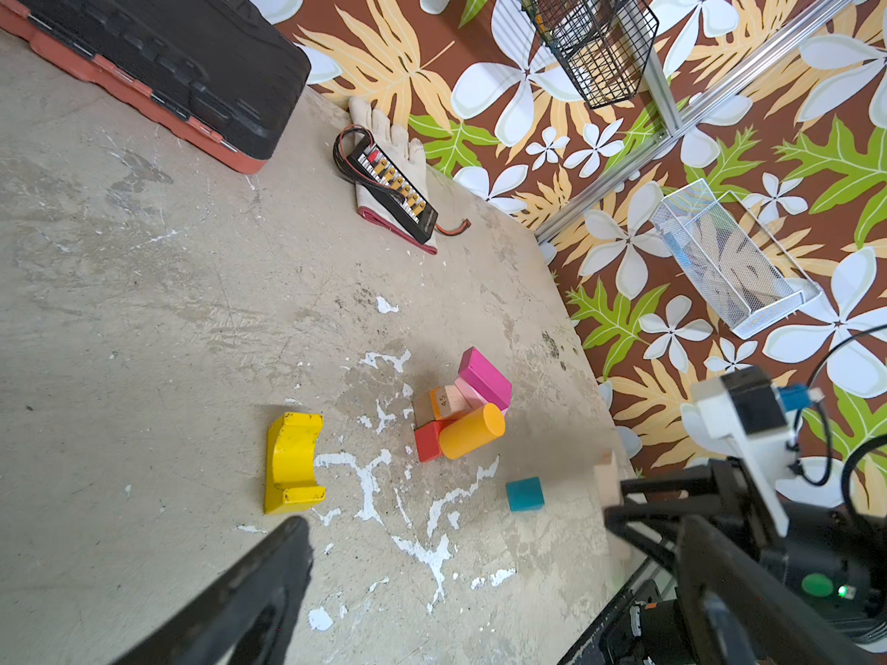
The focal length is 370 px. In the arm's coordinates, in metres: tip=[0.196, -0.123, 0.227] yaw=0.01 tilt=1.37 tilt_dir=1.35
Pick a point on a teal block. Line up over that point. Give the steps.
Teal block: at (523, 490)
Going straight down, the gripper lands at: (190, 651)
Gap right in the picture ≈ 0.269 m
Gap up in the picture ≈ 0.158 m
Picture right, in the arm's axes = (cos(yaw), sin(yaw)) = (cos(0.01), sin(0.01)) = (1.000, 0.010)
Picture up, in the arm's axes = (-sin(yaw), cos(yaw)) = (-0.010, 1.000)
Move = gap right * picture right + gap up * picture up = 0.269 * (1.000, 0.010) + 0.158 * (-0.010, 1.000) = (0.267, 0.161) m
New position = tip + move = (0.196, -0.123) + (0.267, 0.161) = (0.463, 0.038) m
Length of the move = sqrt(0.267^2 + 0.161^2) = 0.312 m
Lined up before moving (within 0.02 m)? 0.312 >= 0.02, so no
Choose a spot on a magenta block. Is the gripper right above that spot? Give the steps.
Magenta block: at (479, 372)
Going straight down, the gripper lands at: (190, 651)
Gap right in the picture ≈ 0.117 m
Gap up in the picture ≈ 0.193 m
Picture right, in the arm's axes = (cos(yaw), sin(yaw)) = (cos(0.01), sin(0.01)) = (1.000, 0.010)
Picture up, in the arm's axes = (-sin(yaw), cos(yaw)) = (-0.010, 1.000)
Move = gap right * picture right + gap up * picture up = 0.117 * (1.000, 0.010) + 0.193 * (-0.010, 1.000) = (0.115, 0.194) m
New position = tip + move = (0.196, -0.123) + (0.115, 0.194) = (0.311, 0.071) m
Length of the move = sqrt(0.115^2 + 0.194^2) = 0.226 m
Lined up (within 0.02 m)? 0.226 >= 0.02, so no
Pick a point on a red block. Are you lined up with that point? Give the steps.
Red block: at (427, 435)
Going straight down, the gripper lands at: (190, 651)
Gap right in the picture ≈ 0.119 m
Gap up in the picture ≈ 0.162 m
Picture right, in the arm's axes = (cos(yaw), sin(yaw)) = (cos(0.01), sin(0.01)) = (1.000, 0.010)
Picture up, in the arm's axes = (-sin(yaw), cos(yaw)) = (-0.010, 1.000)
Move = gap right * picture right + gap up * picture up = 0.119 * (1.000, 0.010) + 0.162 * (-0.010, 1.000) = (0.117, 0.163) m
New position = tip + move = (0.196, -0.123) + (0.117, 0.163) = (0.313, 0.040) m
Length of the move = sqrt(0.117^2 + 0.163^2) = 0.201 m
Lined up (within 0.02 m)? 0.201 >= 0.02, so no
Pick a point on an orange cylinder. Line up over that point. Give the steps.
Orange cylinder: at (479, 428)
Going straight down, the gripper lands at: (190, 651)
Gap right in the picture ≈ 0.129 m
Gap up in the picture ≈ 0.148 m
Picture right, in the arm's axes = (cos(yaw), sin(yaw)) = (cos(0.01), sin(0.01)) = (1.000, 0.010)
Picture up, in the arm's axes = (-sin(yaw), cos(yaw)) = (-0.010, 1.000)
Move = gap right * picture right + gap up * picture up = 0.129 * (1.000, 0.010) + 0.148 * (-0.010, 1.000) = (0.128, 0.149) m
New position = tip + move = (0.196, -0.123) + (0.128, 0.149) = (0.324, 0.026) m
Length of the move = sqrt(0.128^2 + 0.149^2) = 0.196 m
Lined up before moving (within 0.02 m)? 0.196 >= 0.02, so no
